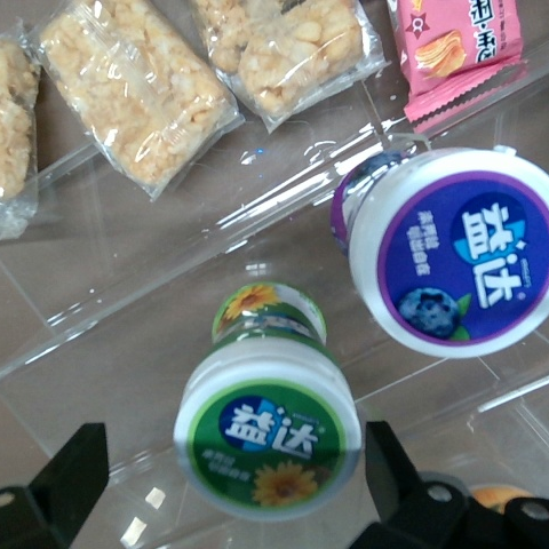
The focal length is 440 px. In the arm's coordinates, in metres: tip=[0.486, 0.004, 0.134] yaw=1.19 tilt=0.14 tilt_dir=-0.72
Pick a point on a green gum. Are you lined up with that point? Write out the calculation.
Green gum: pixel (268, 426)
Spot straight below the gripper: (240, 426)
Offset right in the picture ≈ 0.011 m
Offset up in the picture ≈ 0.017 m
Picture right, in the arm's axes = (cos(yaw), sin(yaw)) = (cos(1.19), sin(1.19)) = (0.372, 0.928)
Picture up, in the arm's axes = (-sin(yaw), cos(yaw)) = (-0.928, 0.372)
Move = offset right × picture right + offset up × picture up = 0.011 × (0.372, 0.928) + 0.017 × (-0.928, 0.372) = (-0.012, 0.017) m
New position = tip + move = (0.486, 0.004) + (-0.012, 0.017) = (0.474, 0.021) m
Length of the move = √((-0.012)² + 0.017²) = 0.021 m
Lined up (within 0.02 m)? 0.021 ≥ 0.02, so no
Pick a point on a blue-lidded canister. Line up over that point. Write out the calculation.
Blue-lidded canister: pixel (458, 253)
Spot straight below the gripper: (240, 426)
Offset right in the picture ≈ 0.059 m
Offset up in the picture ≈ 0.067 m
Picture right, in the arm's axes = (cos(yaw), sin(yaw)) = (cos(1.19), sin(1.19)) = (0.372, 0.928)
Picture up, in the arm's axes = (-sin(yaw), cos(yaw)) = (-0.928, 0.372)
Move = offset right × picture right + offset up × picture up = 0.059 × (0.372, 0.928) + 0.067 × (-0.928, 0.372) = (-0.040, 0.080) m
New position = tip + move = (0.486, 0.004) + (-0.040, 0.080) = (0.446, 0.084) m
Length of the move = √((-0.040)² + 0.080²) = 0.089 m
Lined up to begin with (within 0.02 m)? 0.089 ≥ 0.02, so no
